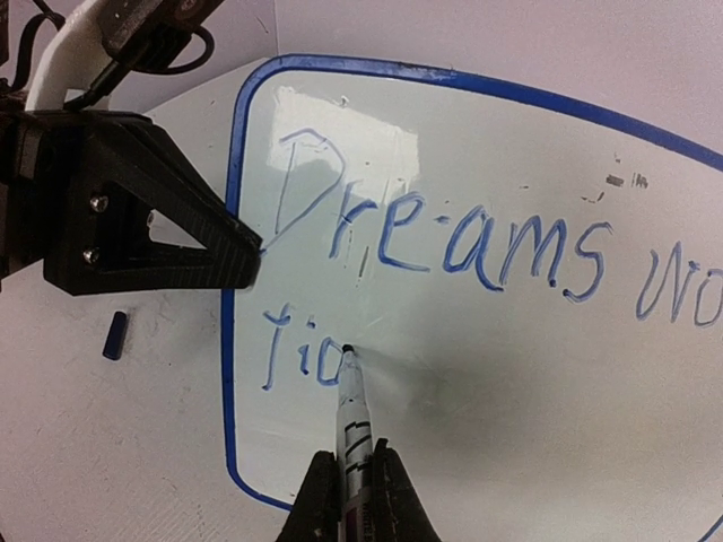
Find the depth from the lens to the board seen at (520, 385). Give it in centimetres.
13.0 centimetres.
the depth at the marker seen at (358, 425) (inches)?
About 4.1 inches.
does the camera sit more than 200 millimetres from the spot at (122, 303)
yes
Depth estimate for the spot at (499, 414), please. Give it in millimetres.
It's about 135 millimetres away.
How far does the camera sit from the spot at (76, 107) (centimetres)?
About 12.2 centimetres from the camera.
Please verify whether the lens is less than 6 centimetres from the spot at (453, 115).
no
